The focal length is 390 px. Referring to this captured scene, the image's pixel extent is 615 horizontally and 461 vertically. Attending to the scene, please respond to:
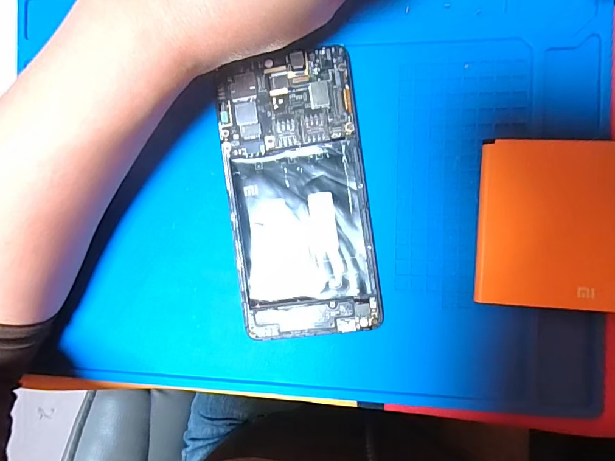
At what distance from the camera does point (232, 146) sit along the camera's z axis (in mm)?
206

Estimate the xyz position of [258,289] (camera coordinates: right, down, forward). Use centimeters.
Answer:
(-2.6, 3.2, 20.9)

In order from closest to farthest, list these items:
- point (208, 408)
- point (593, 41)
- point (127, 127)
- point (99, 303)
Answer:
point (127, 127) < point (593, 41) < point (99, 303) < point (208, 408)

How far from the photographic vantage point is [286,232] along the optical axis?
0.683 feet

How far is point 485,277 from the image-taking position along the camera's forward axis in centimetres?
19.6

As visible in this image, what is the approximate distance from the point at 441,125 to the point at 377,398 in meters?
0.147

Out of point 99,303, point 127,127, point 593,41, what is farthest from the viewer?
point 99,303

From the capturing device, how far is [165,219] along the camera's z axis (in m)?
0.219

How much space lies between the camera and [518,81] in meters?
0.199

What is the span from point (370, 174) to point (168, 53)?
111 millimetres

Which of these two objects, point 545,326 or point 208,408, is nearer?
point 545,326

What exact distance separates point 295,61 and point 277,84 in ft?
0.051

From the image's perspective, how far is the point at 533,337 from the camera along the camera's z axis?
19.8cm

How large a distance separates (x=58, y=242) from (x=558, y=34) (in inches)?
10.30

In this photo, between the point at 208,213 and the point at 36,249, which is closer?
the point at 36,249

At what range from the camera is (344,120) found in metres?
0.200

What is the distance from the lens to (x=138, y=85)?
6.08 inches

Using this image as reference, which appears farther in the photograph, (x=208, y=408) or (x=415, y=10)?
(x=208, y=408)

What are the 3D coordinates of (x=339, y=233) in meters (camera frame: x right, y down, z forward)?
(0.017, 0.001, 0.206)

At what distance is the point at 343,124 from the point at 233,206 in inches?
2.84

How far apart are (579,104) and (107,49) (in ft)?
0.709

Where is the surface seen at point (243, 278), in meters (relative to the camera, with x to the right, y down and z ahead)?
(-0.035, 0.026, 0.209)

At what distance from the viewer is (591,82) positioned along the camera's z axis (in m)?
0.195
